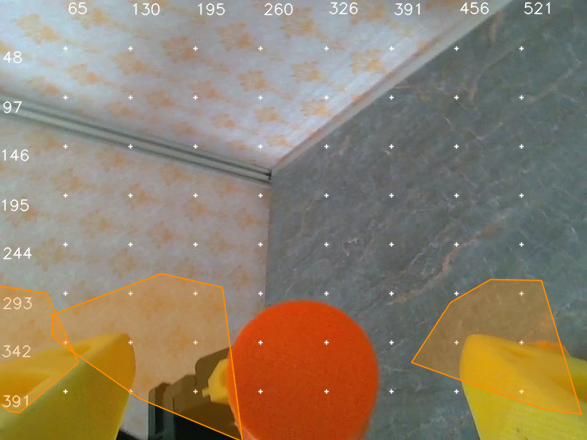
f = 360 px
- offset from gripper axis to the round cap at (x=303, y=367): right 2 mm, down 25 mm
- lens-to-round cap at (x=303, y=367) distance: 119 mm
